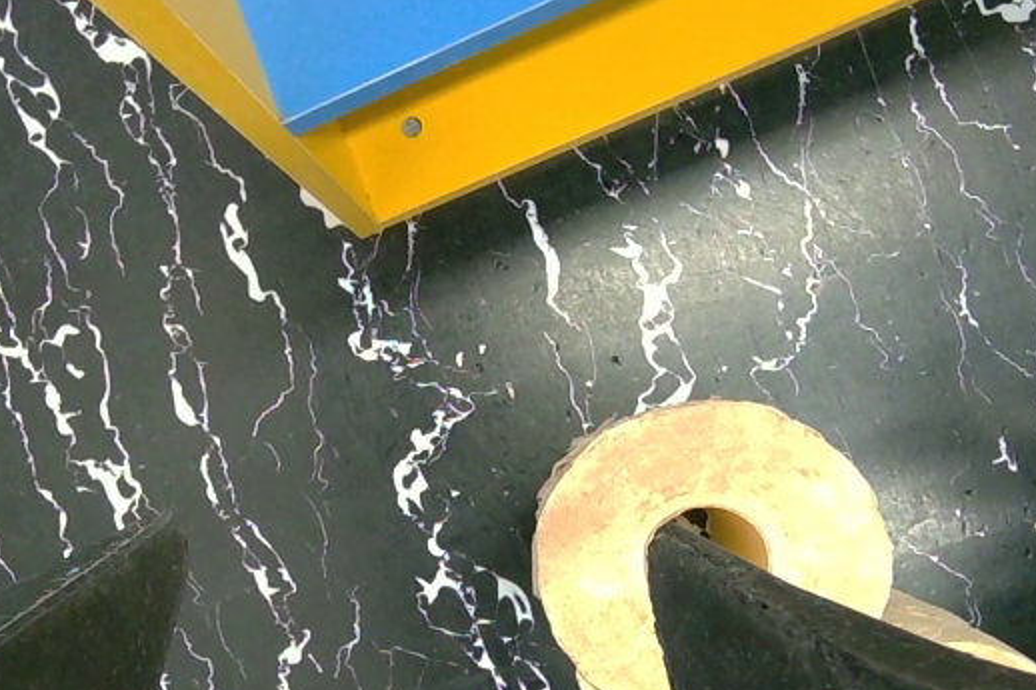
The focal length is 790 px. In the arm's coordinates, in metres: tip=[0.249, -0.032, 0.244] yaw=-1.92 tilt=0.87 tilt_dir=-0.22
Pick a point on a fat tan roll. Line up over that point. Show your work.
Fat tan roll: at (741, 459)
Going straight down, the gripper lands at: (490, 466)
Error right in the picture ~ 0.090 m
Error up in the picture ~ 0.010 m
Picture right, in the arm's axes = (cos(yaw), sin(yaw)) = (cos(-1.92), sin(-1.92)) = (-0.342, -0.940)
Picture up, in the arm's axes = (-sin(yaw), cos(yaw)) = (0.940, -0.342)
Move = error right * picture right + error up * picture up = 0.090 * (-0.342, -0.940) + 0.010 * (0.940, -0.342) = (-0.021, -0.088) m
New position = tip + move = (0.249, -0.032) + (-0.021, -0.088) = (0.228, -0.120) m
Length of the move = sqrt((-0.021)**2 + (-0.088)**2) = 0.090 m
Lined up before moving (within 0.02 m)? 0.090 >= 0.02, so no
